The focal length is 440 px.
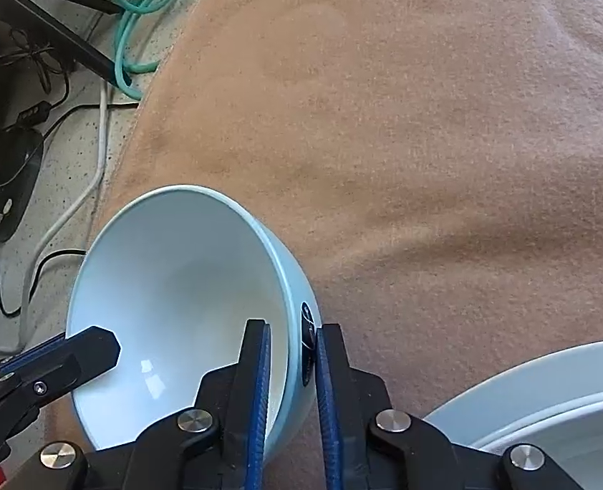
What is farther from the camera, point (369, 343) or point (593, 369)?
point (369, 343)

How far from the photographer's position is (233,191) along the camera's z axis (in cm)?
22.1

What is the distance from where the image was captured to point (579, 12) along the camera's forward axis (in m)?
0.151

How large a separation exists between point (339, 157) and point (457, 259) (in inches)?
2.74

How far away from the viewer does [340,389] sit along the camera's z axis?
93 mm

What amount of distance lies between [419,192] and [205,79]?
14.7 cm

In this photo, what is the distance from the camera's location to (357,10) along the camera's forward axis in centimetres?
20.5

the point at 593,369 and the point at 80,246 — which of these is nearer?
the point at 593,369

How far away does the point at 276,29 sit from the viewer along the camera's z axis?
22.7 centimetres

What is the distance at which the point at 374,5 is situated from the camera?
0.202 meters

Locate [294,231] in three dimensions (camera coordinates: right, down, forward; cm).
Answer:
(-0.3, -0.6, 19.8)

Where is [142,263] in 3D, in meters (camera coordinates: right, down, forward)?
(-0.066, 0.008, 0.175)

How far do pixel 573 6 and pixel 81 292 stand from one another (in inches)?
10.01

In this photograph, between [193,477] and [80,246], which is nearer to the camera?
[193,477]

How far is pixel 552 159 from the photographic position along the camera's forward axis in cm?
14.8

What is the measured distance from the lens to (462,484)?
0.064 metres

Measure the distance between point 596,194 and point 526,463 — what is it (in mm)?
115

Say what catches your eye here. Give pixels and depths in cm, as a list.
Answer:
- pink towel [500, 93]: 16.4 cm
- pale blue bowl [177, 279]: 17.7 cm
